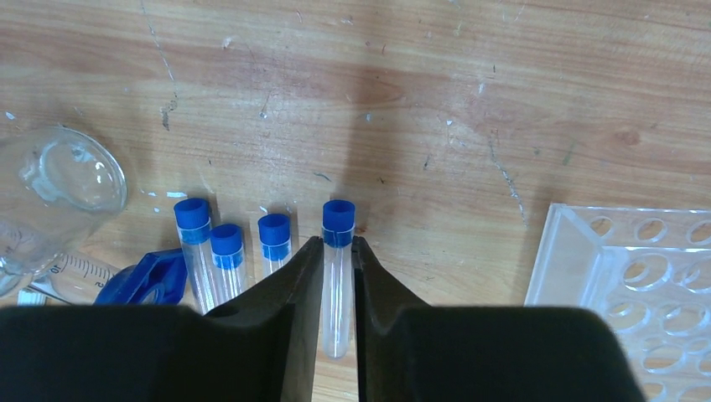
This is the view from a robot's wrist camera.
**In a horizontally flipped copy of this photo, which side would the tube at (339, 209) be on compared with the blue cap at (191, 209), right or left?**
left

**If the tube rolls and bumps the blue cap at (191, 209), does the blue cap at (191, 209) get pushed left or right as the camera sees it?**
left

